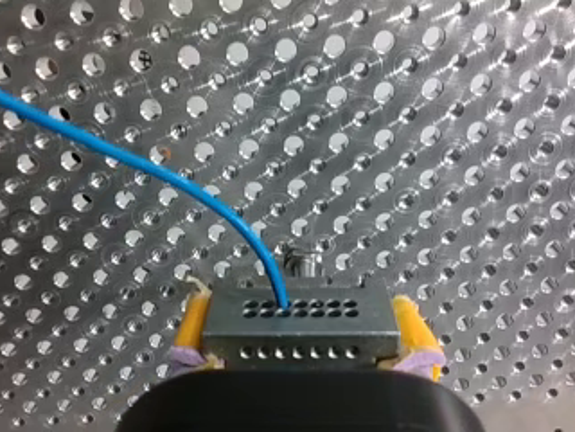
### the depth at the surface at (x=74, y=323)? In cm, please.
It's roughly 28.0 cm from the lens.

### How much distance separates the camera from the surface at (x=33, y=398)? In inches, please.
It's roughly 11.9 in from the lens.

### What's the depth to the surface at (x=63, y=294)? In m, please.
Depth: 0.273 m.

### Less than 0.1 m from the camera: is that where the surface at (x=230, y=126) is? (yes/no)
No

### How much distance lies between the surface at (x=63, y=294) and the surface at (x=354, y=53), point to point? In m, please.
It comes to 0.182 m.

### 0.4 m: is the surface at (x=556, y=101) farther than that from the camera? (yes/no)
No

